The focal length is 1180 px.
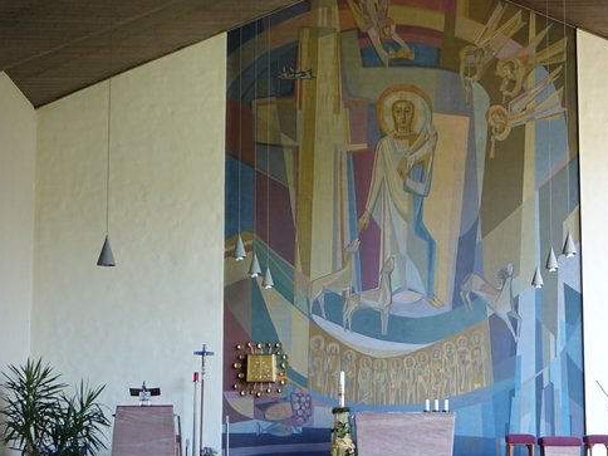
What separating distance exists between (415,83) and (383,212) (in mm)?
1786

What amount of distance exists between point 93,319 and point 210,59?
148 inches

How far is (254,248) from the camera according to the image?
1535 centimetres

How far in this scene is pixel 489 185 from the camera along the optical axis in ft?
50.2

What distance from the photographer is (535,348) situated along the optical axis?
1485 cm

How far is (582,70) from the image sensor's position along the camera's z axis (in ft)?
50.7

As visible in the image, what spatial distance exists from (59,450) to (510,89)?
731 centimetres

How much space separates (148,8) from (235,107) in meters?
2.13

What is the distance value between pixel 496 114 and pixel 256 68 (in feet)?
10.6

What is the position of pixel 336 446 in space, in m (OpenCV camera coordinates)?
(0.35, 2.37, 12.70)

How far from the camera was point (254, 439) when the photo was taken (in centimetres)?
1478

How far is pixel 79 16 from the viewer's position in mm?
13656

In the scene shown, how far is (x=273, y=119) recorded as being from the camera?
51.5 feet

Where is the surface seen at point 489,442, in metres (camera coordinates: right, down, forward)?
(2.32, 2.69, 14.56)

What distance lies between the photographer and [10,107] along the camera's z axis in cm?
1478

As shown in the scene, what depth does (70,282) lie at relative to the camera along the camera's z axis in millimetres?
15582

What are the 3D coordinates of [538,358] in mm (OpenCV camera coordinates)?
(2989, 1666, 14828)

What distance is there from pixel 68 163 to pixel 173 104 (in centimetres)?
160
